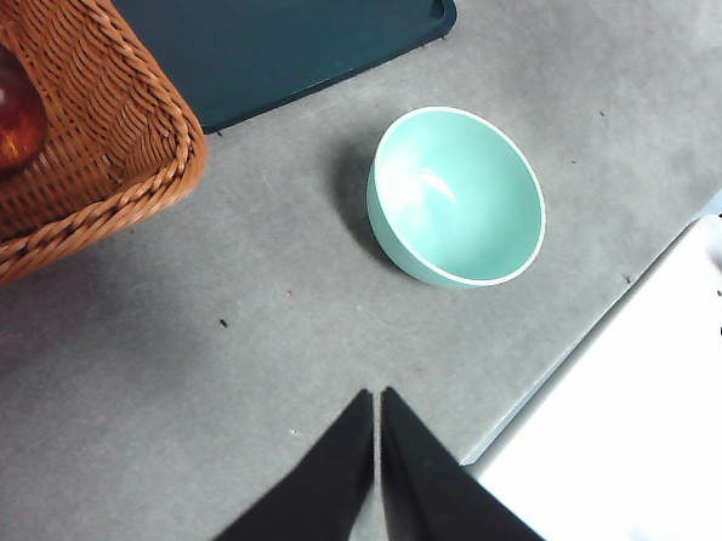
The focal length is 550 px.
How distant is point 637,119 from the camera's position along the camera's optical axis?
51.4 cm

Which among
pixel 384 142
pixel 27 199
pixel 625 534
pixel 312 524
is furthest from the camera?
pixel 625 534

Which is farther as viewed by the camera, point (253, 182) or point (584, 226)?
point (584, 226)

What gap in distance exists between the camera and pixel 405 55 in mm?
433

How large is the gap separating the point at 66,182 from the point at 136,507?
0.171 meters

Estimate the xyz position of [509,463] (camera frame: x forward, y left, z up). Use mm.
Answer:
(347, -94, -123)

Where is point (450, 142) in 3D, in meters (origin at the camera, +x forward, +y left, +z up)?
(0.372, -0.061, 0.087)

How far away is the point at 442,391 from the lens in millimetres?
349

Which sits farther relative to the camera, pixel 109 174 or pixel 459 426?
pixel 459 426

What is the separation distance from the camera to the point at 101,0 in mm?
282

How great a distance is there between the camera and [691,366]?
43.3cm

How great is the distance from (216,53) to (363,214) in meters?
0.141

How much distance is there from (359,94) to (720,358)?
362mm

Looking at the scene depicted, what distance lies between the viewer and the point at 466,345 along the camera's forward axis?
0.367 m

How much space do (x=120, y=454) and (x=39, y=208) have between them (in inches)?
5.19

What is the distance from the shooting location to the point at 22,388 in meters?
0.269

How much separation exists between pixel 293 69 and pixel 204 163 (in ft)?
0.463

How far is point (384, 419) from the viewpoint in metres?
0.109

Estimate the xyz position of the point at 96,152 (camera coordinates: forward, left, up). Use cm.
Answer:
(31.0, 14.6, 6.5)

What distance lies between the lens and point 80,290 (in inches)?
11.51

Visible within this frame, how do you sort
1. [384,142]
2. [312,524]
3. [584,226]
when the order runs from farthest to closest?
1. [584,226]
2. [384,142]
3. [312,524]

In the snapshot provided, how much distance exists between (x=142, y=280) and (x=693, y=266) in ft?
1.444

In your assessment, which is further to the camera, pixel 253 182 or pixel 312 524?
pixel 253 182
